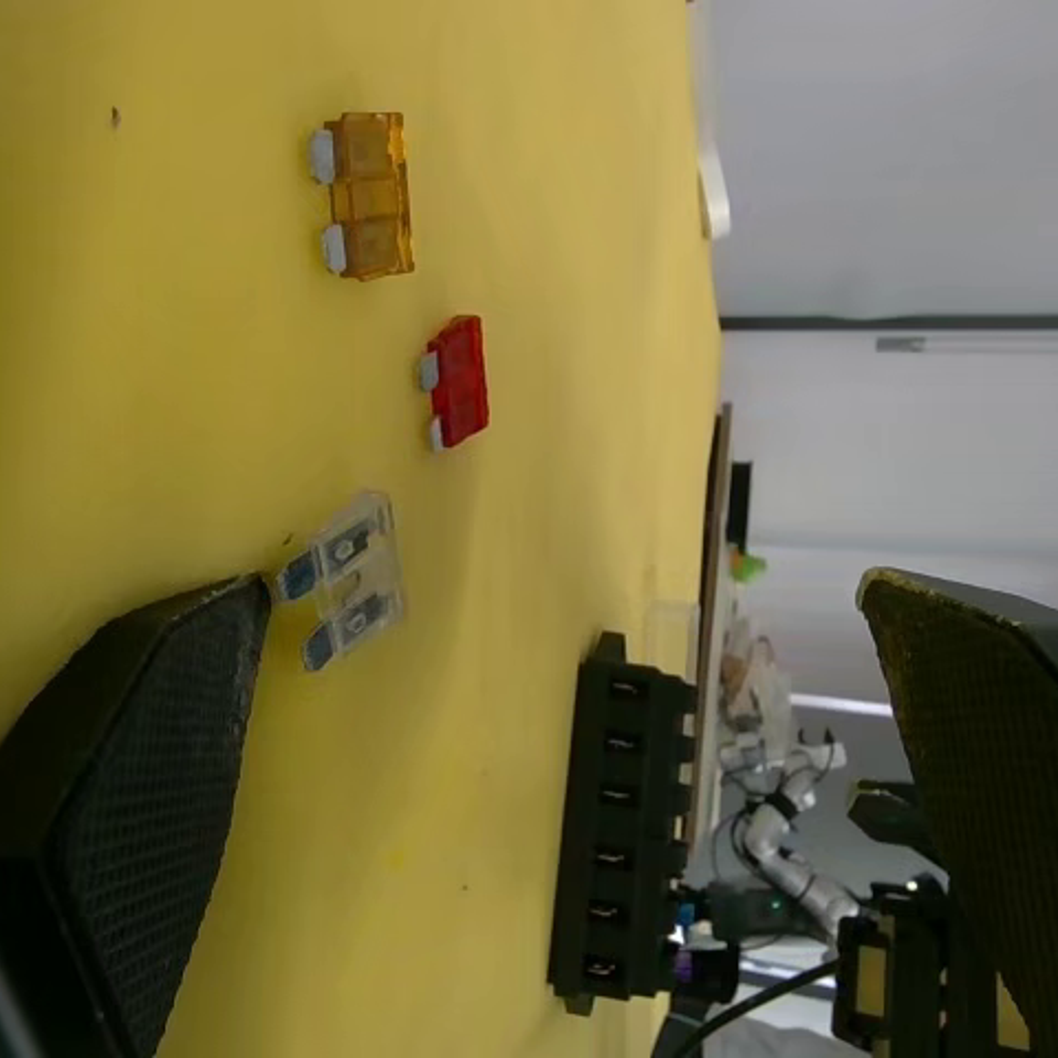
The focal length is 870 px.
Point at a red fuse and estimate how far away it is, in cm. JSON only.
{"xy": [452, 364], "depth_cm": 13.6}
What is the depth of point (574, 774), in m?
0.240
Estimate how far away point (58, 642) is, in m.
0.069
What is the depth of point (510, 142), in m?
0.166
